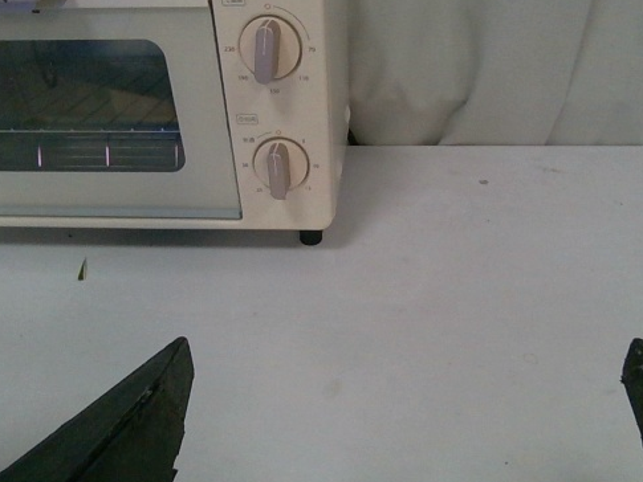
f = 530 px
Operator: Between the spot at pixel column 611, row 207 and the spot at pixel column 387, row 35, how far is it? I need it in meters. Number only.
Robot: 0.255
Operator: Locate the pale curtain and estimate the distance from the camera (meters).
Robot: column 553, row 28, 0.467 metres
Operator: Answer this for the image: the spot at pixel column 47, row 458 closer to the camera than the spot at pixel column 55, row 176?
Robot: yes
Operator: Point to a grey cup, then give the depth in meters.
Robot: not in the image
